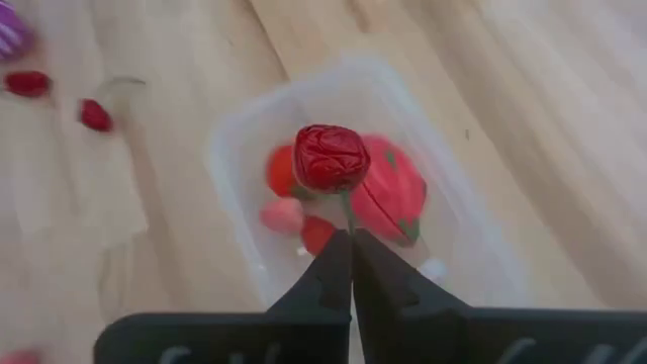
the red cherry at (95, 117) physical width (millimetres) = 19
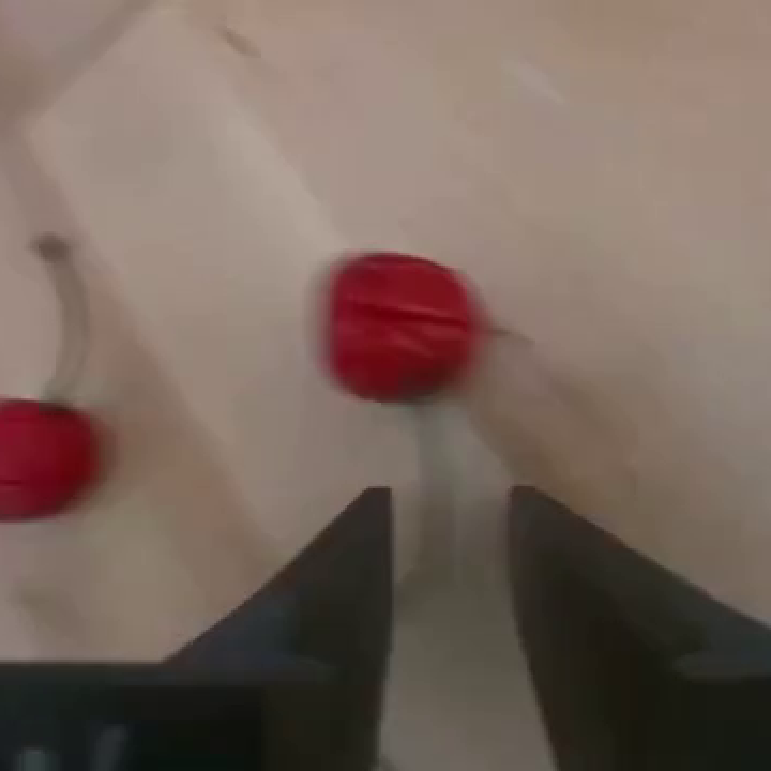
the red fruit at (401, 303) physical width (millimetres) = 23
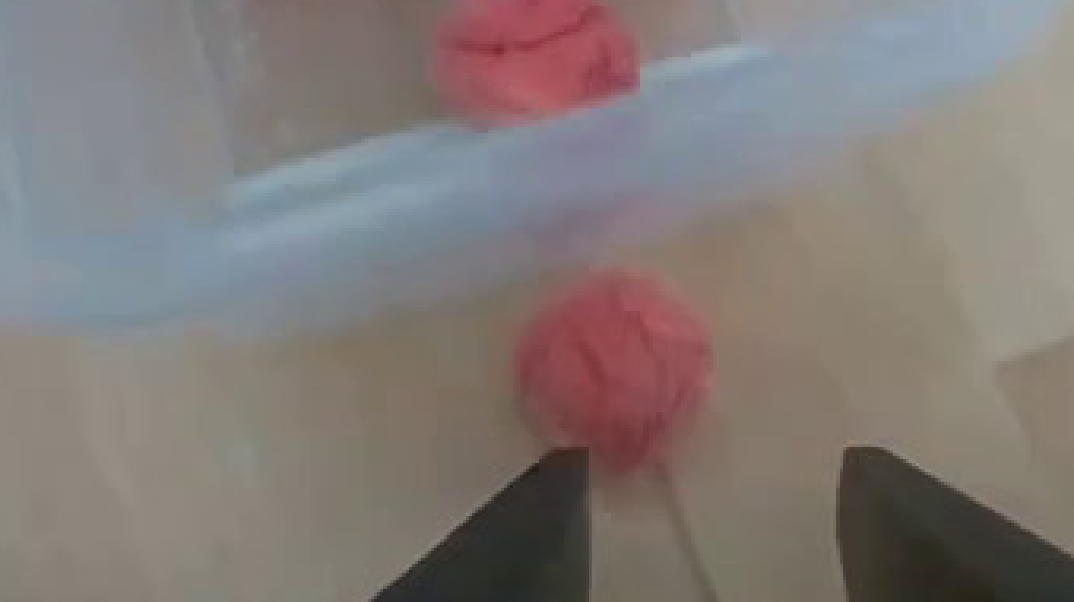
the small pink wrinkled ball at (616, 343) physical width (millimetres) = 22
